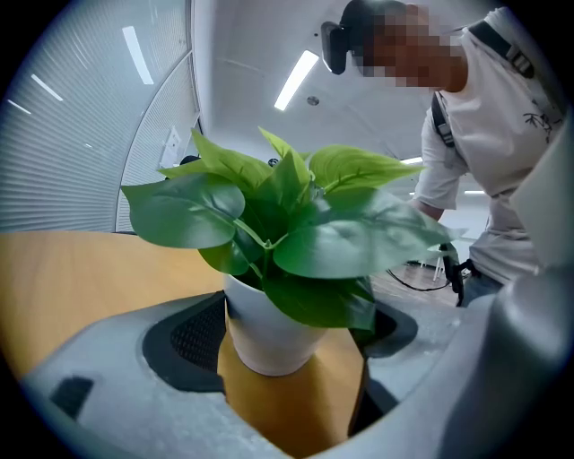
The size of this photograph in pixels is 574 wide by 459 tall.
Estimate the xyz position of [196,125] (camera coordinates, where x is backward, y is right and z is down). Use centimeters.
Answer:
(-173.1, -156.5, -176.2)

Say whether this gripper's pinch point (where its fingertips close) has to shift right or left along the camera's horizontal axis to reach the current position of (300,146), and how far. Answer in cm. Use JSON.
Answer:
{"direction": "right", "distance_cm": 32.1}

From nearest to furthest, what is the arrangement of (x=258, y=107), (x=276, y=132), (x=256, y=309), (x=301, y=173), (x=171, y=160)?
1. (x=256, y=309)
2. (x=301, y=173)
3. (x=171, y=160)
4. (x=258, y=107)
5. (x=276, y=132)

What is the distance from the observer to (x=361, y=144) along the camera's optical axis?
2.92 m

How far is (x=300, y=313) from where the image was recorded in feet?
0.22

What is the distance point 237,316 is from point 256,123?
3.80 metres

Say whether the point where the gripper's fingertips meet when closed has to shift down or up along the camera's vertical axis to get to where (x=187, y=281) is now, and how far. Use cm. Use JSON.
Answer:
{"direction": "down", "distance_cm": 5.2}

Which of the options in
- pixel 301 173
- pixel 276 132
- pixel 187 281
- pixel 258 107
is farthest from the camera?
pixel 276 132

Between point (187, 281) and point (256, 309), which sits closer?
point (256, 309)

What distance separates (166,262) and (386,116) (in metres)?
3.65

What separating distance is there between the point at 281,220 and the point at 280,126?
3.70m

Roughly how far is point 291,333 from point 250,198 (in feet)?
0.34

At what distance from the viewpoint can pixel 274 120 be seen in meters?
2.71

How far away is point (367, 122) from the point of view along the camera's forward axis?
224.5cm

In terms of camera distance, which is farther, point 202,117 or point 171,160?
point 202,117

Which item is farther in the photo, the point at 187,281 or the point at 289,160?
the point at 187,281

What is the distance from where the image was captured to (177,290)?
179 mm

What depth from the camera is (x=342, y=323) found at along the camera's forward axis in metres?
0.06

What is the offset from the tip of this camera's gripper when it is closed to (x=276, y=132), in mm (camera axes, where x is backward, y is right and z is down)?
(-2892, -293, -2461)

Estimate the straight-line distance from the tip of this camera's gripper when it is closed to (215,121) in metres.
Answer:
3.86

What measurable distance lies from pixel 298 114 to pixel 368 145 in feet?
6.28

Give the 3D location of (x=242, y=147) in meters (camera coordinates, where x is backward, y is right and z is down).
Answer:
(-2.884, -1.088, -1.920)

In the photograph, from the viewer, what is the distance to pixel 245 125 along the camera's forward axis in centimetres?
274.9

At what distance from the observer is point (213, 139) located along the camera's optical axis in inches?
101.26

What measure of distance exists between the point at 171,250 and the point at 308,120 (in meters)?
3.51

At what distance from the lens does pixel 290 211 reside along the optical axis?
10.1 cm

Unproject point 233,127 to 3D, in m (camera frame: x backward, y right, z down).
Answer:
(-2.677, -1.297, -2.385)
